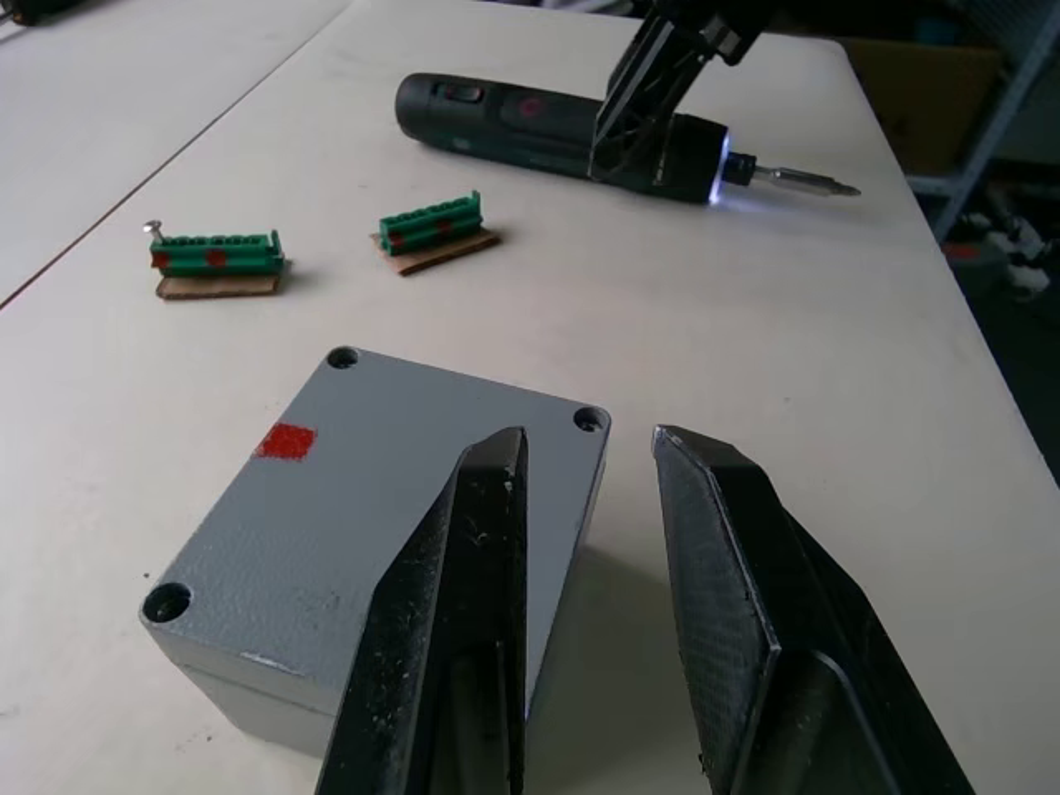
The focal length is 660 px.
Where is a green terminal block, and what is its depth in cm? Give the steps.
Position in the image: (454, 219)
Edges: (380, 240), (479, 211)
Apparent size = sqrt((479 - 380)^2 + (240 - 211)^2) = 103 px
Real size ≈ 4.6 cm
Distance from the camera = focal length * real size / apparent size = 660 * 4.6 / 103 = 29.5 cm
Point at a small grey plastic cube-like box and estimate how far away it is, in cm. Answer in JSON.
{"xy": [259, 605], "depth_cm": 11.7}
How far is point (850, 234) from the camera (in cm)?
32.2
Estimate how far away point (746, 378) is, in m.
0.246
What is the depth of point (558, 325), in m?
0.262
